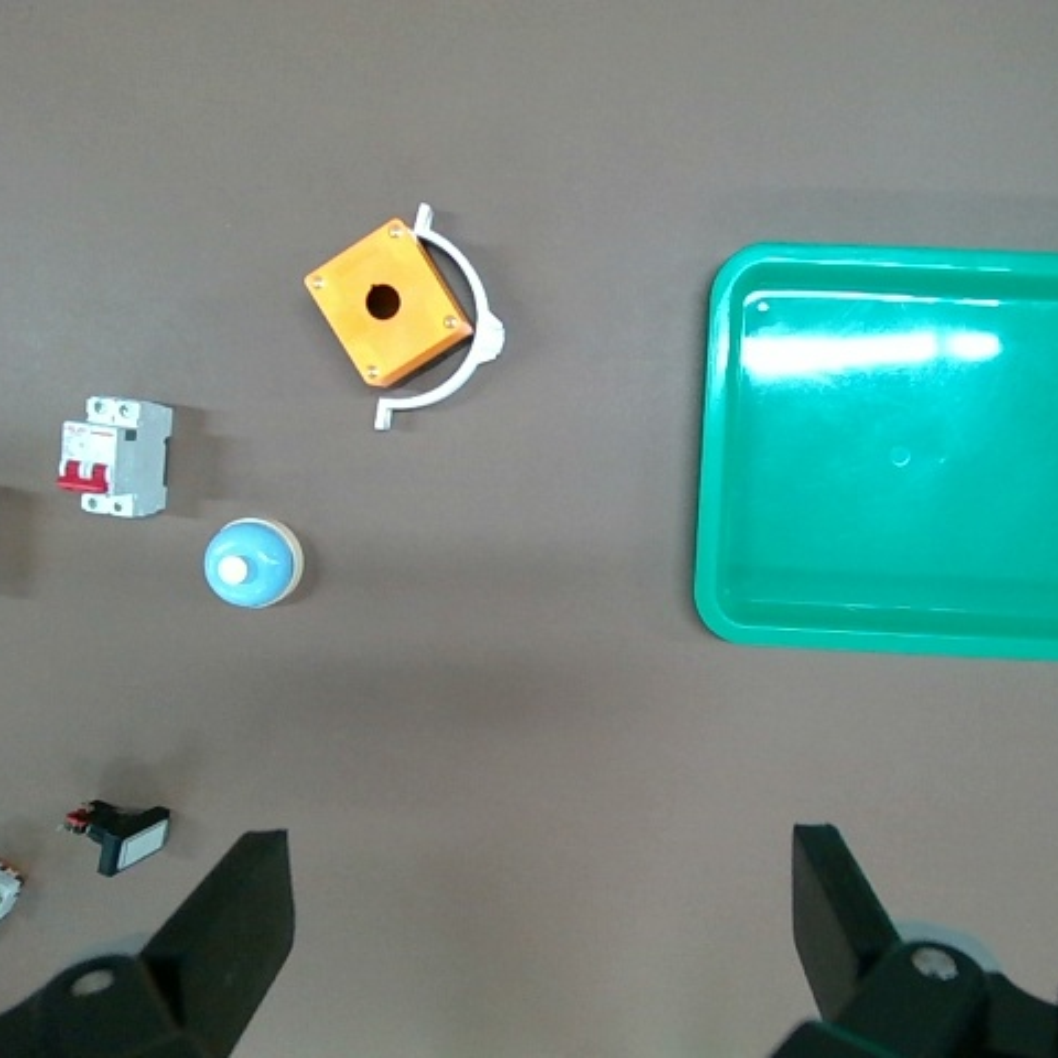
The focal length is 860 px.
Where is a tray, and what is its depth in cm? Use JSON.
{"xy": [962, 441], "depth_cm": 57.8}
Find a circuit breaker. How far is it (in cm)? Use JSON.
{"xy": [115, 450], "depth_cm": 54.3}
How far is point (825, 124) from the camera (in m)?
0.558
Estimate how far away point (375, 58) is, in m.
0.565
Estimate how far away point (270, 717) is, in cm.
62.5
